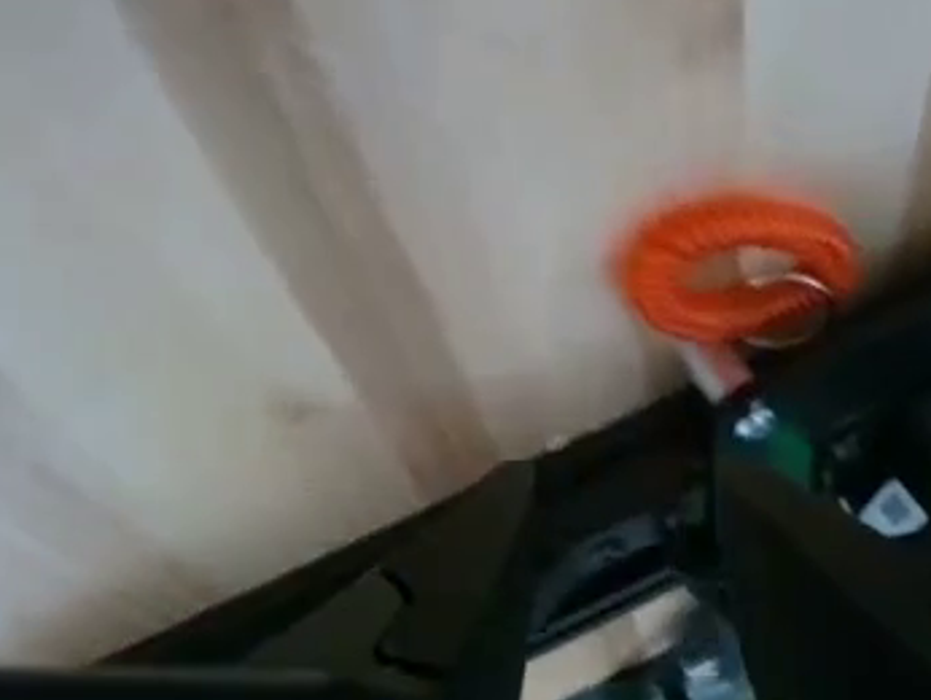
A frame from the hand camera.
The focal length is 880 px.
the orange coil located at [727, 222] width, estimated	4.9 centimeters.
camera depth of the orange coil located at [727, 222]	17.6 centimeters.
